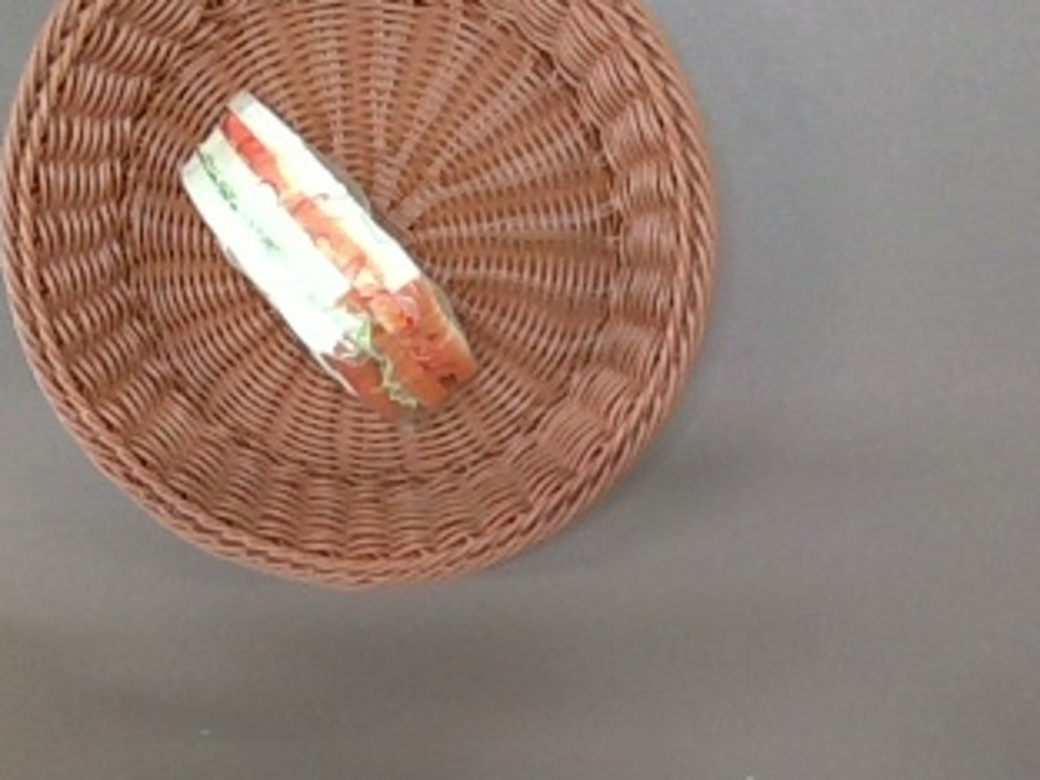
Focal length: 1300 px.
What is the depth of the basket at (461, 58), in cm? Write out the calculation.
Real size ~ 28.9 cm
Edge pixels: (1, 221), (711, 221)
Size in pixels = 711 - 1 = 710 px
Depth = focal length * real size / size in pixels = 1300 * 28.9 / 710 = 52.9 cm
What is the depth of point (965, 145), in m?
0.562
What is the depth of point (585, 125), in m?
0.552
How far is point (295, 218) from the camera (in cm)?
49.3
